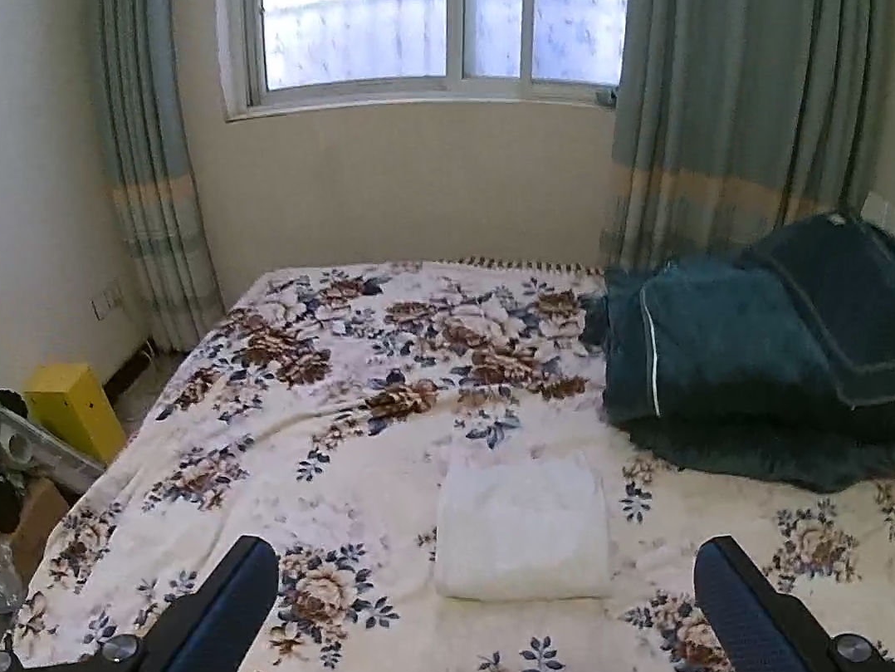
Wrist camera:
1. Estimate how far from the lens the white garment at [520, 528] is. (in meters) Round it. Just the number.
0.73
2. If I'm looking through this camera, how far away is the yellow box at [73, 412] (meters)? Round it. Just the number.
1.26
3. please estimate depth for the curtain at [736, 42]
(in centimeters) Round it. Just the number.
106
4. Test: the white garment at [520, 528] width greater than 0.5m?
no
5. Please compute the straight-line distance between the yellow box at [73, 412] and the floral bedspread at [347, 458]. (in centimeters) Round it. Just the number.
114
